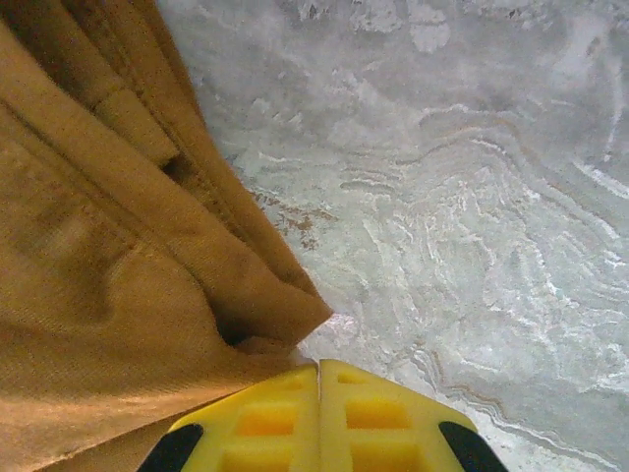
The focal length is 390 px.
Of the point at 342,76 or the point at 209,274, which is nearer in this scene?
the point at 209,274

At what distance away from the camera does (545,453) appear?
0.15m

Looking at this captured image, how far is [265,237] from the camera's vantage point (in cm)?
11.4

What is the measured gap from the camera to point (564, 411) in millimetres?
145

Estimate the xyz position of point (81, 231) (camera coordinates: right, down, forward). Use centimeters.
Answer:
(-5.3, -0.1, 8.6)

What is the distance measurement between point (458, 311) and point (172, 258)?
97mm

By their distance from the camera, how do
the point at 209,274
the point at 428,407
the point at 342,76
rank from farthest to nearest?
1. the point at 342,76
2. the point at 209,274
3. the point at 428,407

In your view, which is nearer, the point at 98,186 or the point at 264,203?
the point at 98,186

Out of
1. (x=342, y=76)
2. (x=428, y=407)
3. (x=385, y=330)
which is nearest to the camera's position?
(x=428, y=407)

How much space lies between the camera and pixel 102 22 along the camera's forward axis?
10.5 centimetres

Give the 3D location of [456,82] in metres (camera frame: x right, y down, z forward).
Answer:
(0.043, -0.047, 0.117)

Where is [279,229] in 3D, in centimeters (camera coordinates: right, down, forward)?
(-1.2, -0.2, 12.8)

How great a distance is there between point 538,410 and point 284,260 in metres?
0.12

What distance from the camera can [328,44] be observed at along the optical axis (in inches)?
4.50

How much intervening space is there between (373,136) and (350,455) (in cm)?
9.2

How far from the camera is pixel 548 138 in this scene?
0.395ft

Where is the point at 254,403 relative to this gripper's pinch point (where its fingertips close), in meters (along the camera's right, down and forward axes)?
(-0.013, -0.004, -0.022)

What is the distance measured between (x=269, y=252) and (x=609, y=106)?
4.50 inches

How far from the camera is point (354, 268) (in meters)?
0.13

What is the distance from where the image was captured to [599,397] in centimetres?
14.4

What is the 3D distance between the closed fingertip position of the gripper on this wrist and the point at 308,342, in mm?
46

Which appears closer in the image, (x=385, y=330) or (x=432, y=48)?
(x=432, y=48)

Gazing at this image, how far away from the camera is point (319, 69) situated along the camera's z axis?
116mm

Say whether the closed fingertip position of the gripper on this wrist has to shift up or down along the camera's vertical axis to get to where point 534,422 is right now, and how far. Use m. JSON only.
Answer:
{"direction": "down", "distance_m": 0.036}

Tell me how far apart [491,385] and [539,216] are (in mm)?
65

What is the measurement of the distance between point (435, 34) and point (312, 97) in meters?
0.04

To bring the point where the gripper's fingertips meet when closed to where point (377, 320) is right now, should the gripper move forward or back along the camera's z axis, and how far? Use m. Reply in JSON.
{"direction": "forward", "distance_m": 0.043}
